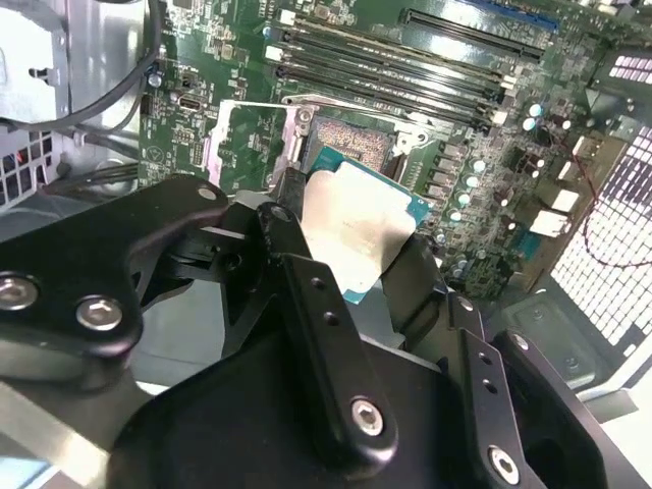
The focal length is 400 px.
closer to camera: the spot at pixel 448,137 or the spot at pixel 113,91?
The spot at pixel 113,91.
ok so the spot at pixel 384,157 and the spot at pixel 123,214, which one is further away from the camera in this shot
The spot at pixel 384,157.
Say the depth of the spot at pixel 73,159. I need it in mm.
304 millimetres.
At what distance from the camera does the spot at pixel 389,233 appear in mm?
146 millimetres.
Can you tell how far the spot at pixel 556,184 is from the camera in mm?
279 millimetres.
